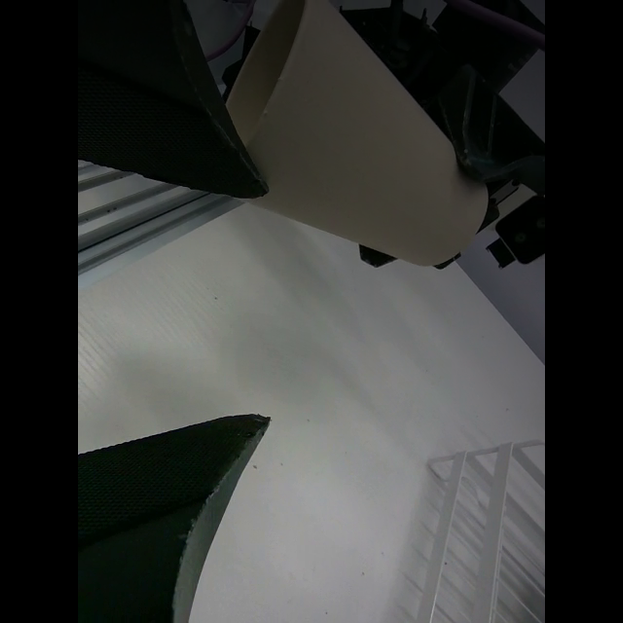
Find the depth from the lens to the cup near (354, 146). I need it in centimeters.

approximately 14.1 centimetres

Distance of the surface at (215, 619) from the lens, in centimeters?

approximately 25.9 centimetres

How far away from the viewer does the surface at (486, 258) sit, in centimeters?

approximately 72.7 centimetres

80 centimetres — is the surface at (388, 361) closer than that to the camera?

yes

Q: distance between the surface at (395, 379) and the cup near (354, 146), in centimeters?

approximately 37.3 centimetres

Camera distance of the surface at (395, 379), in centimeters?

approximately 47.2 centimetres

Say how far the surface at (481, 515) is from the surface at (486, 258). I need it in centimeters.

approximately 46.2 centimetres

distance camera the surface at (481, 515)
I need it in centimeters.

approximately 44.9 centimetres

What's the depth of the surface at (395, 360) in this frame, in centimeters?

approximately 48.7 centimetres

